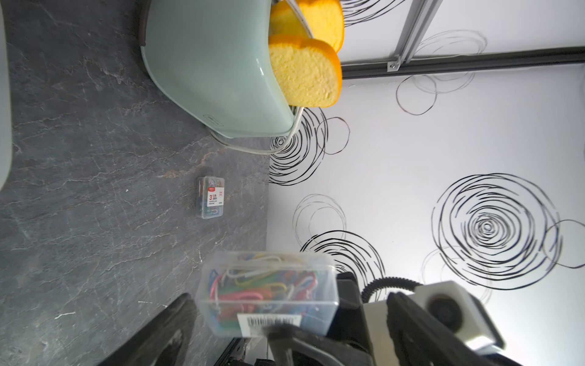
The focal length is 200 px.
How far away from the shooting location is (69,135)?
192 mm

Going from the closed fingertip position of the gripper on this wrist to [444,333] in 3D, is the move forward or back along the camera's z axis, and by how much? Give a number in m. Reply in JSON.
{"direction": "back", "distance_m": 0.029}

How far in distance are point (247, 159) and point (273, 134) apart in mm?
190

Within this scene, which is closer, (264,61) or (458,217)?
(264,61)

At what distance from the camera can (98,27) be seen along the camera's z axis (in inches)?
8.29

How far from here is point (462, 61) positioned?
0.615m

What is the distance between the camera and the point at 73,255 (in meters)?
0.199

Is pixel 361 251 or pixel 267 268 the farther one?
pixel 361 251

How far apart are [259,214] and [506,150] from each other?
0.760 metres

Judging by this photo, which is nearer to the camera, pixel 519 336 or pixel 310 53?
pixel 310 53

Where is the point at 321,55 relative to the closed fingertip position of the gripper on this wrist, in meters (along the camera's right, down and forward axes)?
(0.034, -0.183, 0.127)

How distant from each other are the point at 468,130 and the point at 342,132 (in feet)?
1.228

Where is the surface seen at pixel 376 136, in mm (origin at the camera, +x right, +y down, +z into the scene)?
(289, -152, 685)

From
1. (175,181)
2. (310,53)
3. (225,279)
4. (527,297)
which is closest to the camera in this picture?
(225,279)

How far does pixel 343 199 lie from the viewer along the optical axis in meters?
0.706

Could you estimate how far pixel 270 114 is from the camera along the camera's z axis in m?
0.304

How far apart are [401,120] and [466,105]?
186mm

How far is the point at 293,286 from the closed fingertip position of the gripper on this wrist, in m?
0.006

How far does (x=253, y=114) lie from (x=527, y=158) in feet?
2.620

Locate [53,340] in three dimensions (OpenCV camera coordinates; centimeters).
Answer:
(-21.9, 13.4, 18.8)

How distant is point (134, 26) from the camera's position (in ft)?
0.804

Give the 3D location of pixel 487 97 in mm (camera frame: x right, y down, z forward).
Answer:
(597, -250, 616)

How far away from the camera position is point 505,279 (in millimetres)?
600

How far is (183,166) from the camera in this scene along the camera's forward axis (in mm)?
329

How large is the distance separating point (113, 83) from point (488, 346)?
378mm

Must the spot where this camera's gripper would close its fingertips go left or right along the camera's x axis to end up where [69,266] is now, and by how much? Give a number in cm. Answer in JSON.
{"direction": "left", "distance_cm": 21.4}

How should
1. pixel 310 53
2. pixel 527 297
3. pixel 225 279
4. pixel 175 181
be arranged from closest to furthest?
pixel 225 279, pixel 310 53, pixel 175 181, pixel 527 297
